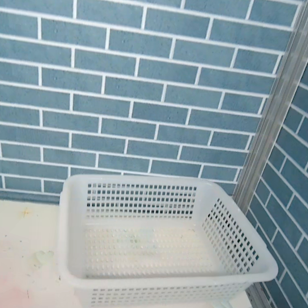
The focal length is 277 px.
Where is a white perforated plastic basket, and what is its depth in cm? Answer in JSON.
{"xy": [152, 291], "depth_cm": 42.1}
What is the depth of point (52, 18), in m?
0.51
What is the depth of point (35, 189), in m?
0.68
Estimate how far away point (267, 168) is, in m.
0.62
